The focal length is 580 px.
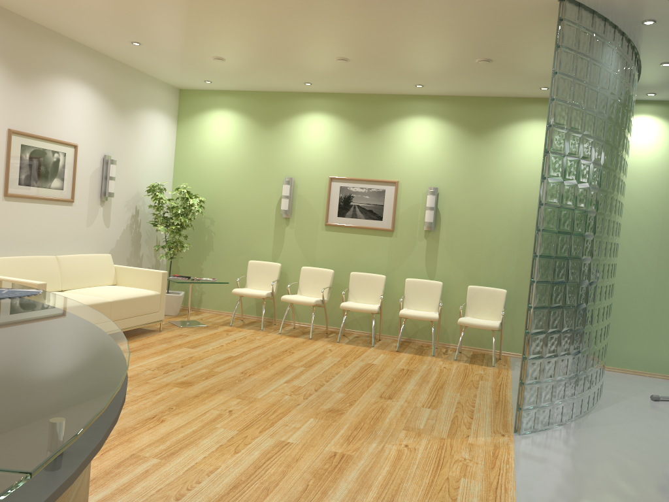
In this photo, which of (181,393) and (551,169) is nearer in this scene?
(551,169)

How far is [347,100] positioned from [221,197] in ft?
7.71

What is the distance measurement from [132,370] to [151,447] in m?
1.83

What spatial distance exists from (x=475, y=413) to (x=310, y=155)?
4585 millimetres

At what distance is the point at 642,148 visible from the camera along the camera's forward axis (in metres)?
7.07

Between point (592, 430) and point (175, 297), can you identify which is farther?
point (175, 297)

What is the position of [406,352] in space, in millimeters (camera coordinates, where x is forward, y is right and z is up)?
(7206, 898, -1264)

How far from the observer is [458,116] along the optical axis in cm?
769

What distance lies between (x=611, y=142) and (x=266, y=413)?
3.70m

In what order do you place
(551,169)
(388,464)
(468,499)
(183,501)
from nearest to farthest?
(183,501) < (468,499) < (388,464) < (551,169)

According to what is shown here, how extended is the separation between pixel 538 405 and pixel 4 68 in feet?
19.5

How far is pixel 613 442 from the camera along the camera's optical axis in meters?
4.54

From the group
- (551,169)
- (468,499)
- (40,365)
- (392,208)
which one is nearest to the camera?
(40,365)

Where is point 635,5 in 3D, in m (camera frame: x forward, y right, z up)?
(4.37, 2.27, 1.85)

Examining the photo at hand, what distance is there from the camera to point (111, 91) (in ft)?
24.3

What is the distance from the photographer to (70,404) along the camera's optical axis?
1.03m

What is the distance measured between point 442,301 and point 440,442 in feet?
12.2

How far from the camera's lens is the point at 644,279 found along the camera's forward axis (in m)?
7.09

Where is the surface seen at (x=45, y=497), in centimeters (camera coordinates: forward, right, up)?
(82, -41, -35)

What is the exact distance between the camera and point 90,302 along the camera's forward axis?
19.3 feet

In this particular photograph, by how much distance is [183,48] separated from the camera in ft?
21.7

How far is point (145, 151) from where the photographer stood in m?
8.20

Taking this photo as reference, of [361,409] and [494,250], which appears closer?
[361,409]
